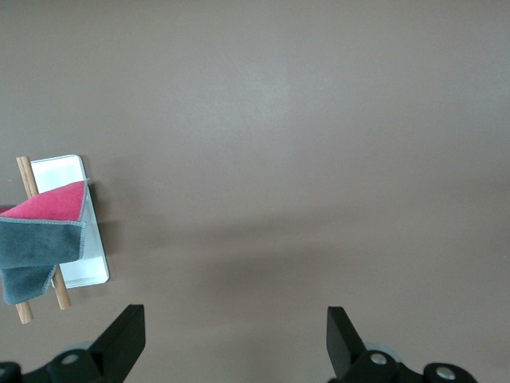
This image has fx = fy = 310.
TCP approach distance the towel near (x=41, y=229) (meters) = 0.274
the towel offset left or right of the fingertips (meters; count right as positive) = -0.299
